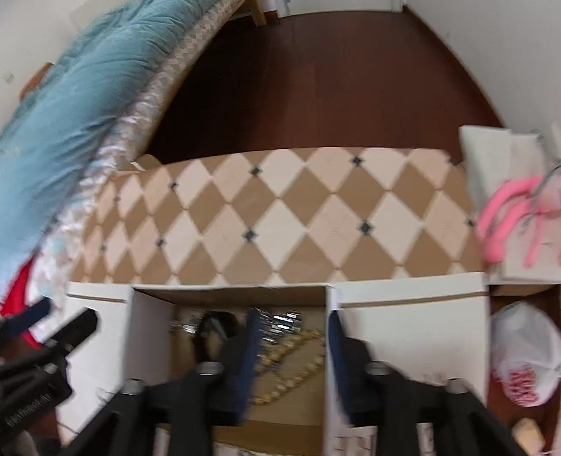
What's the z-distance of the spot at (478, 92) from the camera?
80.2 centimeters
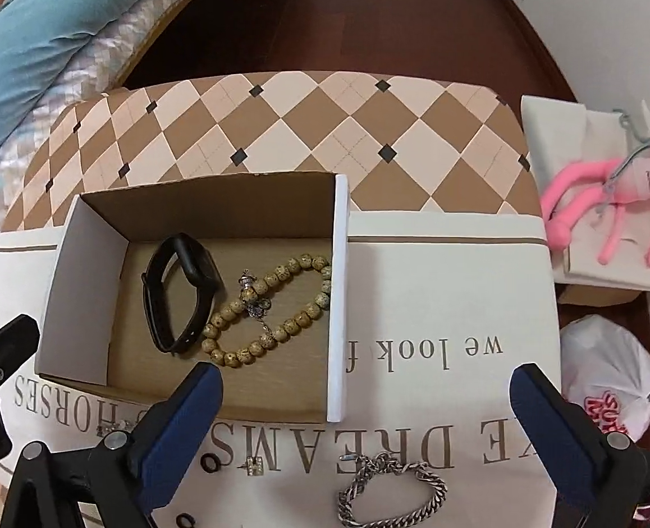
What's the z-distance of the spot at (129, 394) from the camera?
18.3 centimeters
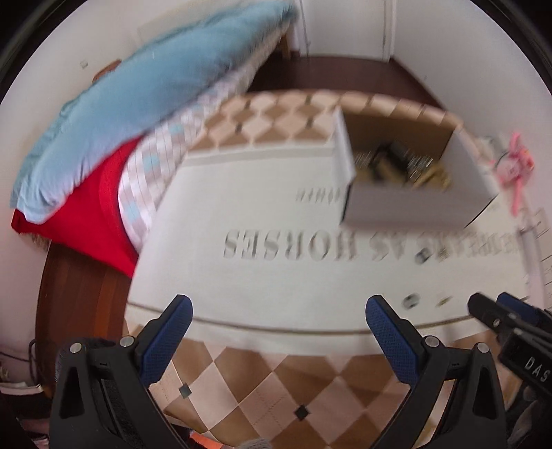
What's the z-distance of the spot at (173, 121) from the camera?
33.9 centimeters
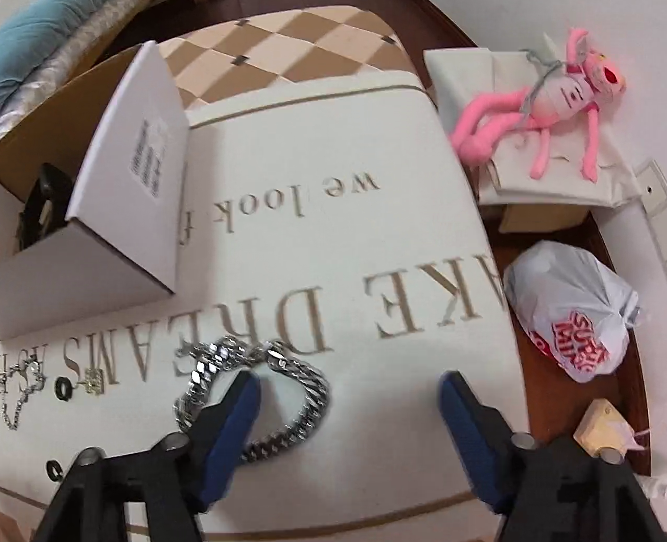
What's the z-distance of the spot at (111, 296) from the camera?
12.1 centimeters
